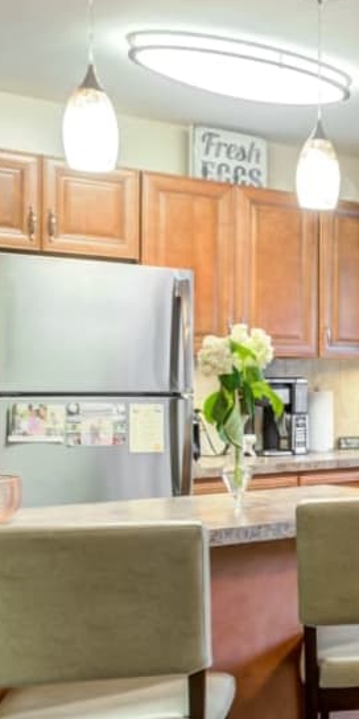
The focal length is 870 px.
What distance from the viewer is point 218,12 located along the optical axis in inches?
109

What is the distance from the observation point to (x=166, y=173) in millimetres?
3907

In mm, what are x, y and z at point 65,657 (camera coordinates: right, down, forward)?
(-181, 473, 1365)

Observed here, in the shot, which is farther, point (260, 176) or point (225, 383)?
point (260, 176)

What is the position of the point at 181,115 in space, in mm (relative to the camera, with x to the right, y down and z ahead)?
(9, -1091, 3892)

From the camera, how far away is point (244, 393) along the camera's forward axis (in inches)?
84.4

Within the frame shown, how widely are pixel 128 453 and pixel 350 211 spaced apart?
6.20ft

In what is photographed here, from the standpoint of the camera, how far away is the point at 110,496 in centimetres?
303

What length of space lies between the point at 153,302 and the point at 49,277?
0.43 m

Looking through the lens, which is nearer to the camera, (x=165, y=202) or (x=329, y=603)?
(x=329, y=603)

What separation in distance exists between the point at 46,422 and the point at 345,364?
2.24 m

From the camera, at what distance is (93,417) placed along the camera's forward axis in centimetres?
300

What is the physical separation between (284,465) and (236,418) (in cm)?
157

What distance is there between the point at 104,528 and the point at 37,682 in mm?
264

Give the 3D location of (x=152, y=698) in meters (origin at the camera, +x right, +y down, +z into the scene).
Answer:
(-0.05, 0.59, 1.49)

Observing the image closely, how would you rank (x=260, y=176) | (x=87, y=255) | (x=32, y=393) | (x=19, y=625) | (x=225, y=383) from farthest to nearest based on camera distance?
(x=260, y=176), (x=87, y=255), (x=32, y=393), (x=225, y=383), (x=19, y=625)

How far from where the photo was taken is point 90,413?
299 centimetres

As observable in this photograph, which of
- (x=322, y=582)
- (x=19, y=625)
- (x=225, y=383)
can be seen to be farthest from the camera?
(x=225, y=383)

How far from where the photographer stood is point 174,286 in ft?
10.6

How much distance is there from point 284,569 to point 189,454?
1.22 meters

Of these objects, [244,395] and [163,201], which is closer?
[244,395]

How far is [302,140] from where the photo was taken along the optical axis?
169 inches

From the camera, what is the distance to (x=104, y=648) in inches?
54.1
